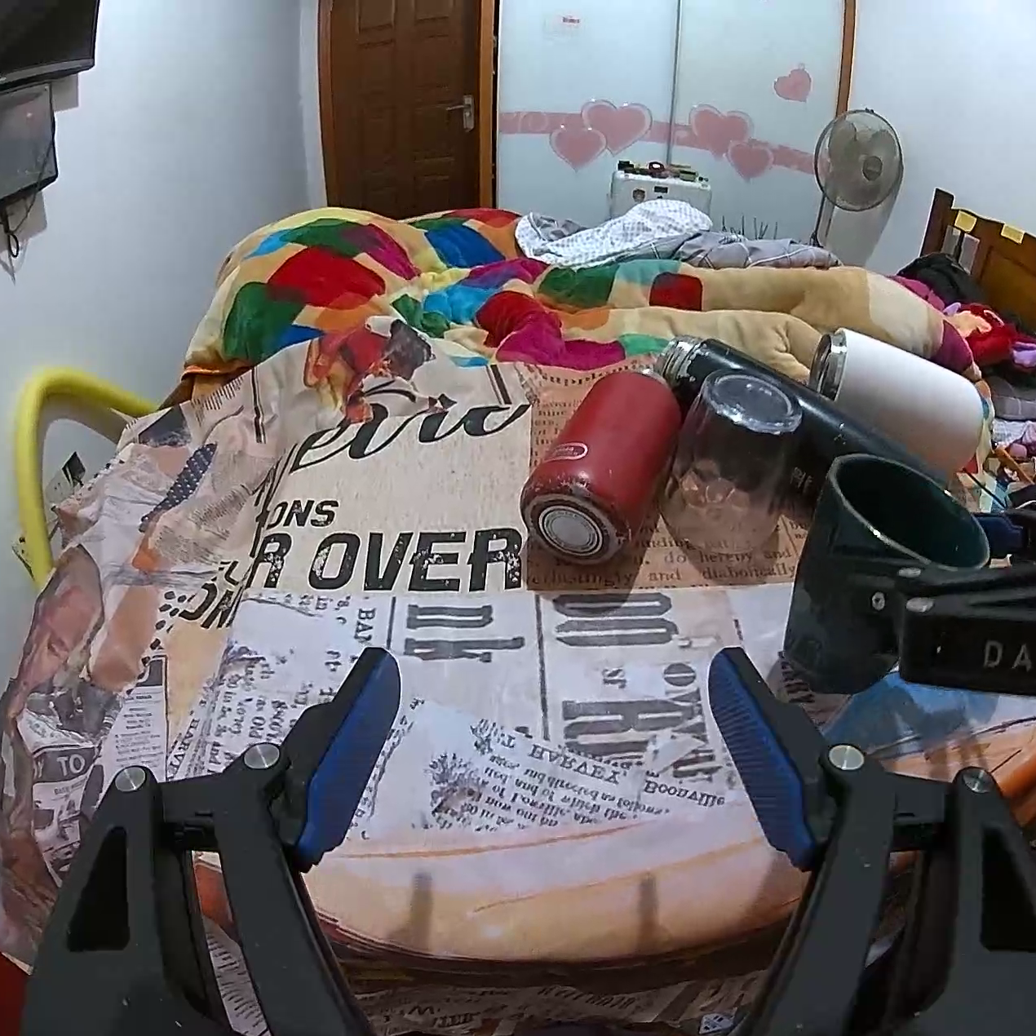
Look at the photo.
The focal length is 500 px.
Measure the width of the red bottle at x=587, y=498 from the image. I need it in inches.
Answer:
Close to 2.2 in.
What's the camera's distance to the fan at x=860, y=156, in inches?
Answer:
That's 44.8 in.
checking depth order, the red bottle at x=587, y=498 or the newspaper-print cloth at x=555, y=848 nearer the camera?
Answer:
The newspaper-print cloth is nearer.
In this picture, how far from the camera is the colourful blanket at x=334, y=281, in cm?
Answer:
Somewhere near 59.4 cm.
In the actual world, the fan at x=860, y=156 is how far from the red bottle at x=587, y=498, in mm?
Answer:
Roughly 1886 mm.
